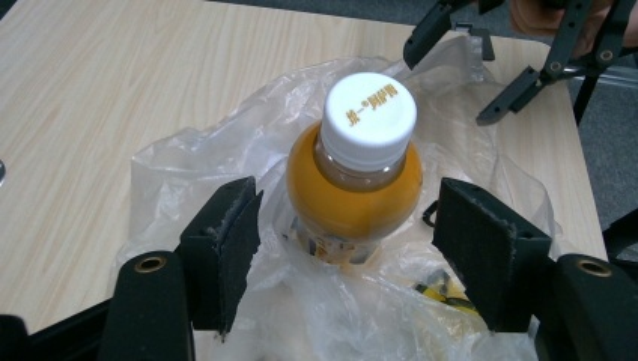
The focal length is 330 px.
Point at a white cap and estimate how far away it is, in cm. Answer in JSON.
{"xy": [369, 122], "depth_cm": 10.1}
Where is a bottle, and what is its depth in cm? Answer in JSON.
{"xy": [352, 173], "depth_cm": 11.4}
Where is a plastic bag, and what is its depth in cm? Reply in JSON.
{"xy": [322, 312], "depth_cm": 18.8}
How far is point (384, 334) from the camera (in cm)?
17.8
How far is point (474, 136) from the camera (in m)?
0.30
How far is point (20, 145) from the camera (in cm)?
28.5
